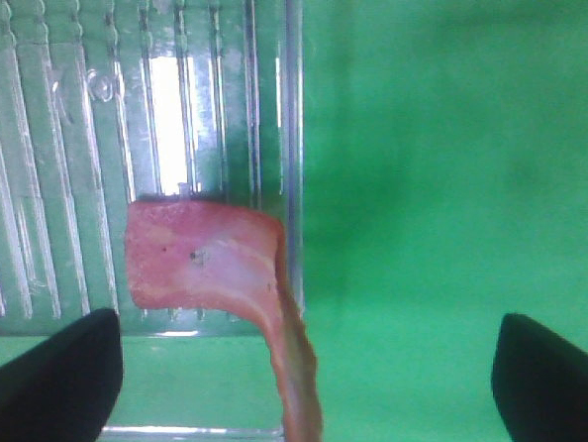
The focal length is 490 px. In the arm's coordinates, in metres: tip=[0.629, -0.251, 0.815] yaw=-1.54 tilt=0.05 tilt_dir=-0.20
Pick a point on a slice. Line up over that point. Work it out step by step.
Slice: pixel (206, 255)
Going straight down, the gripper lands at: (305, 251)
Error right in the picture ≈ -0.035 m
Error up in the picture ≈ 0.000 m
Picture right, in the arm's axes = (cos(yaw), sin(yaw)) = (cos(-1.54), sin(-1.54)) = (0.031, -1.000)
Picture up, in the arm's axes = (-sin(yaw), cos(yaw)) = (1.000, 0.031)
Move = error right * picture right + error up * picture up = -0.035 * (0.031, -1.000) + 0.000 * (1.000, 0.031) = (-0.001, 0.035) m
Goal = tip + move = (0.629, -0.251) + (-0.001, 0.035) = (0.628, -0.216) m
Length of the move = sqrt((-0.001)^2 + 0.035^2) = 0.035 m
Lined up before moving (within 0.02 m)? 0.035 >= 0.02, so no
